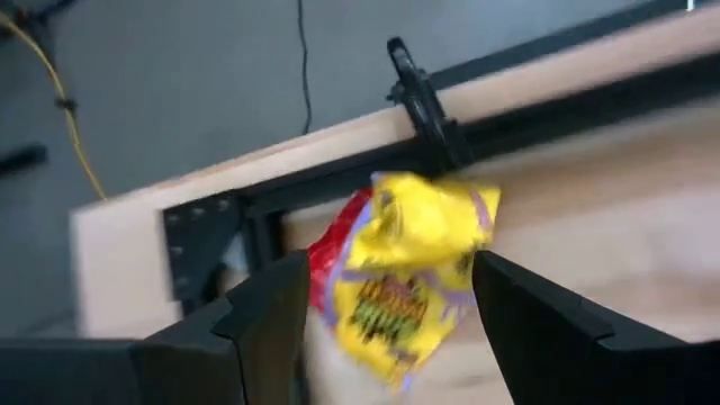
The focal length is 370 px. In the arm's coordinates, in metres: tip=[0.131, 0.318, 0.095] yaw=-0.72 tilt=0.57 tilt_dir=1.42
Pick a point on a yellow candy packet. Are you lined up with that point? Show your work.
Yellow candy packet: pixel (401, 297)
Where the gripper would land: (429, 263)
Error right in the picture ~ -0.017 m
Error up in the picture ~ -0.018 m
Picture right, in the arm's axes = (cos(yaw), sin(yaw)) = (cos(-0.72), sin(-0.72)) = (0.752, -0.659)
Picture up, in the arm's axes = (-sin(yaw), cos(yaw)) = (0.659, 0.752)
Move = error right * picture right + error up * picture up = -0.017 * (0.752, -0.659) + (-0.018) * (0.659, 0.752) = (-0.025, -0.002) m
Goal = tip + move = (0.131, 0.318) + (-0.025, -0.002) = (0.106, 0.316) m
Length of the move = sqrt((-0.025)**2 + (-0.002)**2) = 0.025 m
Lined up (within 0.02 m)? 0.025 >= 0.02, so no
